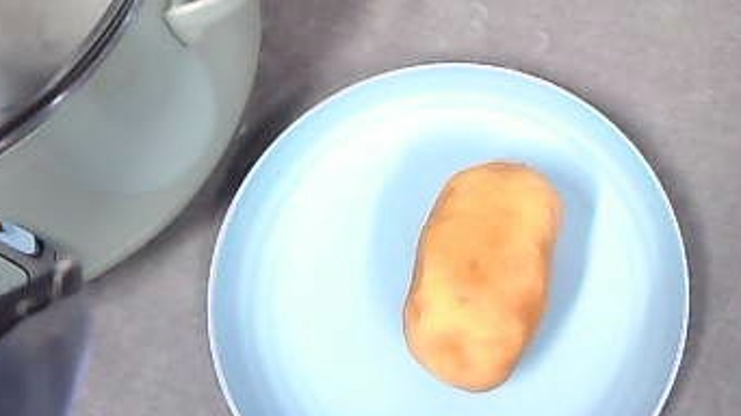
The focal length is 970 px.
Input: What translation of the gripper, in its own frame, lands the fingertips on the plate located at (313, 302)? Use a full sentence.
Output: The move is 2.1 in left, 6.5 in down and 9.9 in forward.
